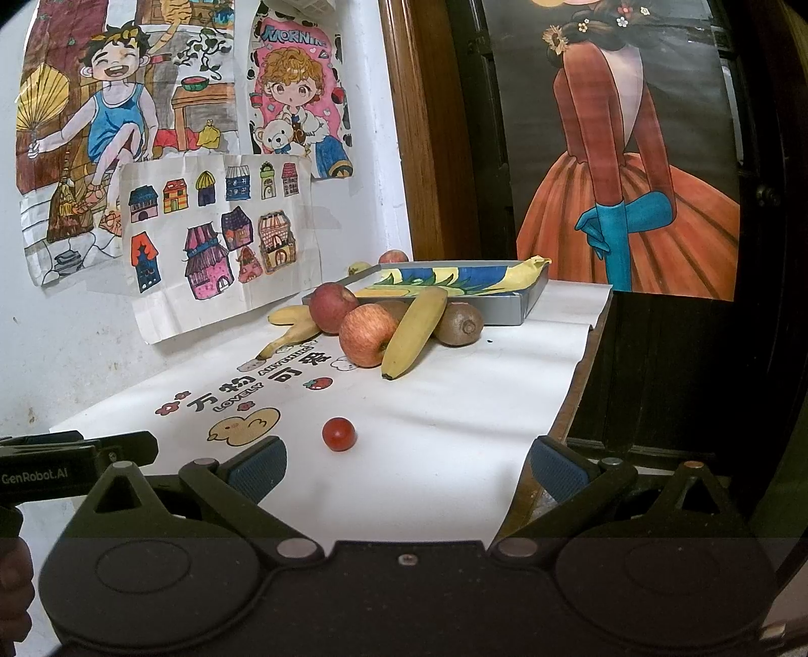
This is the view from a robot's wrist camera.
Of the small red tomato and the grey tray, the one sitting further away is the grey tray.
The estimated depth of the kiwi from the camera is 41 cm.
